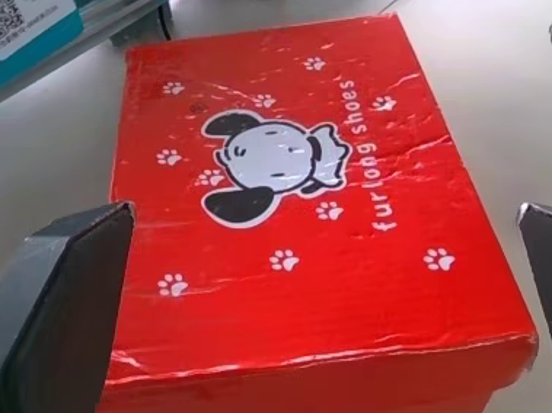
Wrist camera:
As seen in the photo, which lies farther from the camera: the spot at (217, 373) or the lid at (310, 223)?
lid at (310, 223)

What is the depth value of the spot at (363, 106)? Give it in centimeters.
27.4

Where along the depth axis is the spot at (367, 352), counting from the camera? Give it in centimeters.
19.2

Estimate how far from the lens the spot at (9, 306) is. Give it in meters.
0.069

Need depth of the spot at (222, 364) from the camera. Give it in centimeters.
19.4

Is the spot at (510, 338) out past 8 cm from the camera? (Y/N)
Y

